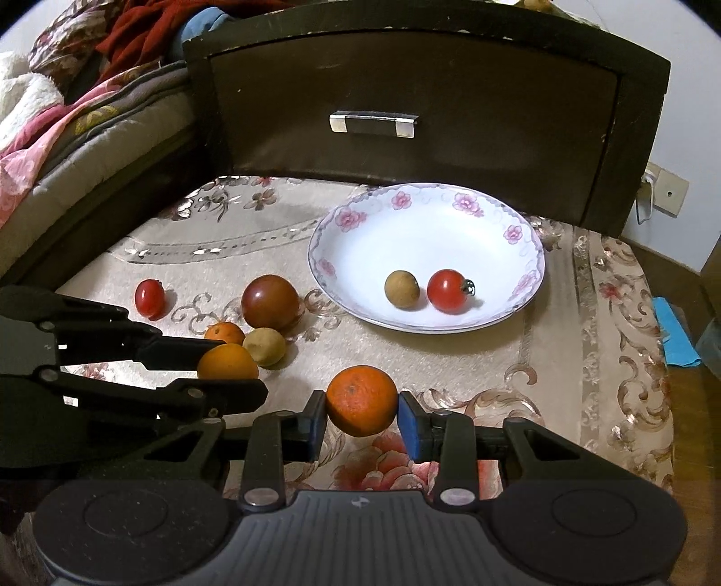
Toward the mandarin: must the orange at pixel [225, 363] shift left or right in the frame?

Right.

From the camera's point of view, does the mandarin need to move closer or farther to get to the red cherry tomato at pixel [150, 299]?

Farther.

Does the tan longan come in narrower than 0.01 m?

No.

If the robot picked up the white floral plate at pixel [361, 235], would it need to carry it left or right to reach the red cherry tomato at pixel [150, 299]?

Left.

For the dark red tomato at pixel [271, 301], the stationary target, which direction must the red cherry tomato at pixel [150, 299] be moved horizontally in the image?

Right.

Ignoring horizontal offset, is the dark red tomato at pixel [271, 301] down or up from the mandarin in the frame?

Up.

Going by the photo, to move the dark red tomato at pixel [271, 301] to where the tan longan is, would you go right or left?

Right.

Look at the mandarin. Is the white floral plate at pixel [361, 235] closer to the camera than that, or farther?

Farther.

